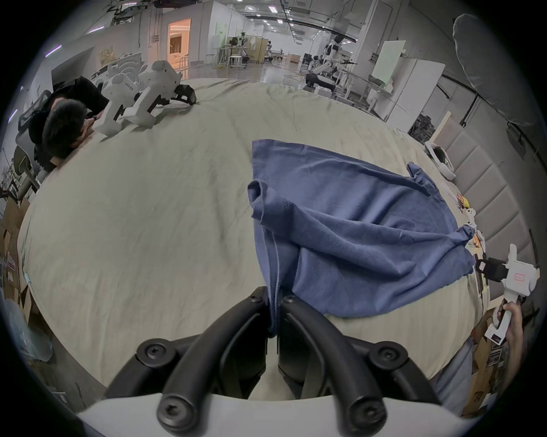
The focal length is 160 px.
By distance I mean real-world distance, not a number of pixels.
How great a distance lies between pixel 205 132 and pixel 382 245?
1.316ft

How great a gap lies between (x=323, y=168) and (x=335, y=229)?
0.418ft

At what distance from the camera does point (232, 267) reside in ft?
0.54

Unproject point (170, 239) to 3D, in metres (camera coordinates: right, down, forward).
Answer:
(-0.121, 0.023, 0.165)

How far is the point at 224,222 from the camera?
194mm

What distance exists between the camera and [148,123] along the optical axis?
0.947 ft

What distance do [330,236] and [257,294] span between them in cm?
10.2

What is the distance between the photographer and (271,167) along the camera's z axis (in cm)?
25.8

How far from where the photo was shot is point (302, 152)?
28.7cm

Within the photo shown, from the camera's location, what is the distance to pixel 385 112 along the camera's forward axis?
2.44m

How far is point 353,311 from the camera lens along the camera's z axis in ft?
0.50

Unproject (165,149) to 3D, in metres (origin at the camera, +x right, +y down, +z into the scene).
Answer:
(-0.211, -0.136, 0.250)

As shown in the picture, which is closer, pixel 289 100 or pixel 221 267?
pixel 221 267

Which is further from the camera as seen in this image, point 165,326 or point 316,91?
point 316,91

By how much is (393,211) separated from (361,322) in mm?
198

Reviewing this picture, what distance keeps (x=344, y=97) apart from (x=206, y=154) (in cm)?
409.3

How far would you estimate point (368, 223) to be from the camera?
197 mm

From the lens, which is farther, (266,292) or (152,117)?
(152,117)

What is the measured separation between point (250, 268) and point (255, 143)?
0.760ft

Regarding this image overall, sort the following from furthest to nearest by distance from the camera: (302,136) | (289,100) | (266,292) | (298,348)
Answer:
(289,100)
(302,136)
(266,292)
(298,348)

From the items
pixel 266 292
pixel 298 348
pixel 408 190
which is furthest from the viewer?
pixel 408 190

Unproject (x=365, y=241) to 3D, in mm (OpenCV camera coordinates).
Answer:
(123, 30, 194)

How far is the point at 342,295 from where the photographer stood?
6.19 inches
